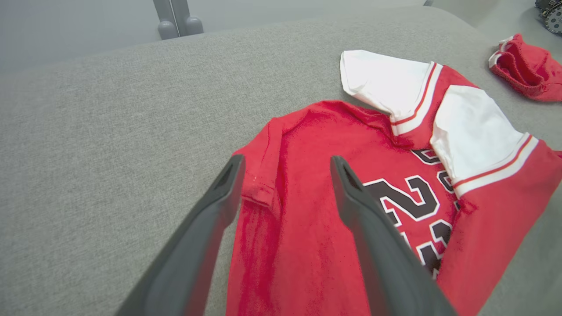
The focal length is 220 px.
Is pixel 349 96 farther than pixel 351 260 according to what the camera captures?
Yes

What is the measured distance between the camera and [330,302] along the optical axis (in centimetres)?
15.1

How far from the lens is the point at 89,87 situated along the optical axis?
0.23 m

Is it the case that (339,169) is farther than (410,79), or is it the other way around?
(410,79)

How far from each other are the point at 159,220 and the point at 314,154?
0.467 ft

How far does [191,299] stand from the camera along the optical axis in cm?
5.5

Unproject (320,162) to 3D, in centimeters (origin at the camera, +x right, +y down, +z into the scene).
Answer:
(3.8, 1.2, 20.4)

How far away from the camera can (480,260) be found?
17.4cm

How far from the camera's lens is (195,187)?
18.0 cm

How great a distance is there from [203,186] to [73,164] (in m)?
0.11

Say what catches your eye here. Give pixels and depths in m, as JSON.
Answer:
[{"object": "jersey", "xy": [316, 193], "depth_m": 0.188}]

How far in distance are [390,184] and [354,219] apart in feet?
0.49

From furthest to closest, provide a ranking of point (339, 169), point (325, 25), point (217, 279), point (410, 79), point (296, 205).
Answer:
point (325, 25), point (410, 79), point (296, 205), point (217, 279), point (339, 169)

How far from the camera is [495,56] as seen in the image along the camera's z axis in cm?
34.5

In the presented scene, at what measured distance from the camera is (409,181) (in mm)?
210

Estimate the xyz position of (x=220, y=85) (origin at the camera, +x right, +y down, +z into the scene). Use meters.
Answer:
(-0.069, -0.073, 0.244)

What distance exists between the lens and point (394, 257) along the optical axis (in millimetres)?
61

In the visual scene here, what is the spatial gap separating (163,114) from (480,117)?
1.181ft
